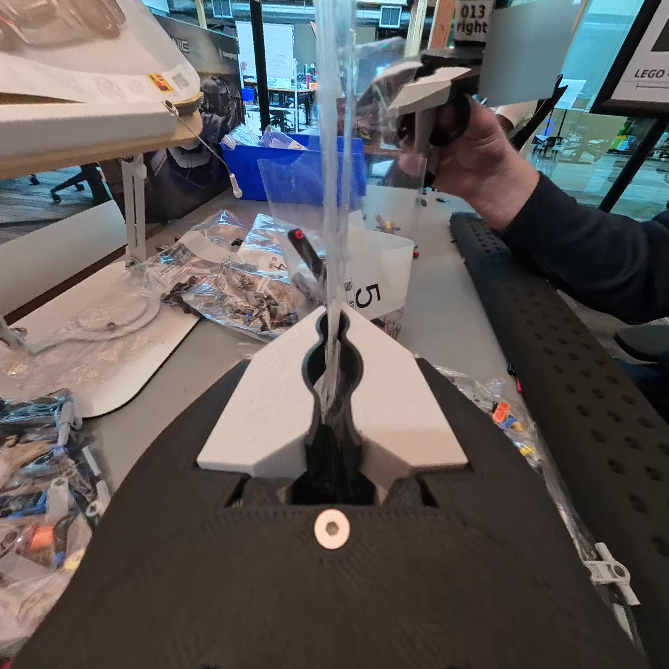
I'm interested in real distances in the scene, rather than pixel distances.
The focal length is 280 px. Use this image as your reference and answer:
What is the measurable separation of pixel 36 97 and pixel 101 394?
201 millimetres

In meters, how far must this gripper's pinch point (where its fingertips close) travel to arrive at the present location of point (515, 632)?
0.129

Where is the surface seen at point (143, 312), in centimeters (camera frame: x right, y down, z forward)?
(-20.1, -2.3, 29.5)

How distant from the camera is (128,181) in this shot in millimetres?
273

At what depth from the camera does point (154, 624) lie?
3.9cm

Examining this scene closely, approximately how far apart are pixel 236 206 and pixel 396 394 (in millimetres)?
617

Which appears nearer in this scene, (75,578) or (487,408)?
(75,578)

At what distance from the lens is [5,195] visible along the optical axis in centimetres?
253.3

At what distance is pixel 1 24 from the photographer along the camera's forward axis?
0.558ft

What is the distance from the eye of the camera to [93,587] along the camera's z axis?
0.046 metres

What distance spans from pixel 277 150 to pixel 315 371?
575 millimetres

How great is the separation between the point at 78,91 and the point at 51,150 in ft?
0.172

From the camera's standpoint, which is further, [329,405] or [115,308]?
[115,308]

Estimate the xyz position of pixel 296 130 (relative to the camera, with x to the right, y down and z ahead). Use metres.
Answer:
(-0.662, -3.533, 4.869)

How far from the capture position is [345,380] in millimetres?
147

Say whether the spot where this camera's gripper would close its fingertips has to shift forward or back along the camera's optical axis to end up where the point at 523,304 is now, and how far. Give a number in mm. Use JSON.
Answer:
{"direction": "forward", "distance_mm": 174}

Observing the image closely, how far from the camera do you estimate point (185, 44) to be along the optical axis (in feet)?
1.531

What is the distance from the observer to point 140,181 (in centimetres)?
27.1

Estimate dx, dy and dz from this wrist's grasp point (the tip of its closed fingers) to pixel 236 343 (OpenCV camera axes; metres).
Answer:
(-0.098, 0.024, 0.130)

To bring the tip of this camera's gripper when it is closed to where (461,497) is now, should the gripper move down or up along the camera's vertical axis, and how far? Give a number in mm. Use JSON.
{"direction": "down", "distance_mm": 49}

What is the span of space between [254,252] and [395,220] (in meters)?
0.208

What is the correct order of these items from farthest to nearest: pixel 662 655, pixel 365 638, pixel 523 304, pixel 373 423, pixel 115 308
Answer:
pixel 523 304, pixel 115 308, pixel 662 655, pixel 373 423, pixel 365 638

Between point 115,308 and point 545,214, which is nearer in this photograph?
point 115,308

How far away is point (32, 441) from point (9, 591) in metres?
0.084

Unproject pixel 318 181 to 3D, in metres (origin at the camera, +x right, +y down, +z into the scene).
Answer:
(-0.008, -0.078, 0.142)

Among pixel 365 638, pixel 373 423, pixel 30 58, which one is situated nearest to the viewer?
pixel 365 638

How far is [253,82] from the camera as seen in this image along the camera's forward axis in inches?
186.54
